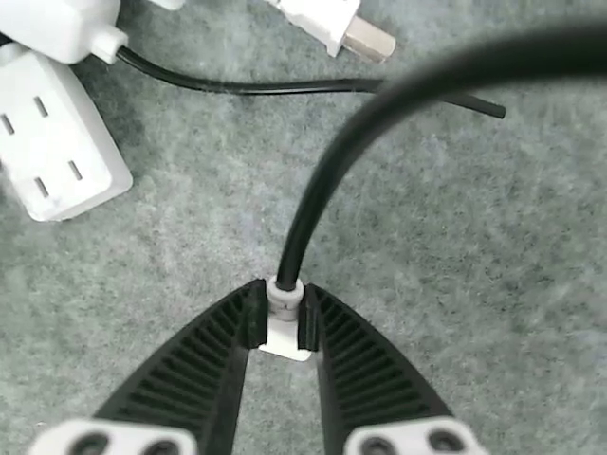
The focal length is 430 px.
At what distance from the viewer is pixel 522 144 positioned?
0.158 metres

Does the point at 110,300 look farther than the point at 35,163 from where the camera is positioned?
Yes

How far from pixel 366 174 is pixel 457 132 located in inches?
1.43

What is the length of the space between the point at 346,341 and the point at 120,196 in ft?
0.330

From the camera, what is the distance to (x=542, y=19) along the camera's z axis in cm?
15.1

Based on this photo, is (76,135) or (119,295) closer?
(76,135)

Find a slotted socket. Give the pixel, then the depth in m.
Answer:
[52, 142], 0.133 m

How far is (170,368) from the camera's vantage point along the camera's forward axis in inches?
3.63

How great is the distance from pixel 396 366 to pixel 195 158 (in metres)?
0.101

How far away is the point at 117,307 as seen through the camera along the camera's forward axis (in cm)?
16.2

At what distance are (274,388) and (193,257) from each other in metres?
0.061

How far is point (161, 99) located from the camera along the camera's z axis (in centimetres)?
15.1

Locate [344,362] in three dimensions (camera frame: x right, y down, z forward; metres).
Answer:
(0.007, 0.031, 0.098)

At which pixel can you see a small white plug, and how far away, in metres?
[283,334], 0.133 metres

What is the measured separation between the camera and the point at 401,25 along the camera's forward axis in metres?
0.150

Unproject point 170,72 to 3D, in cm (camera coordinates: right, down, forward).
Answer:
(-4.8, -5.3, 14.5)

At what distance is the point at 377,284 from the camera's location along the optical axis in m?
0.164

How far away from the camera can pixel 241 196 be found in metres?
0.157

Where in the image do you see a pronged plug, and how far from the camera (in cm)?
[332, 23], 13.0 cm
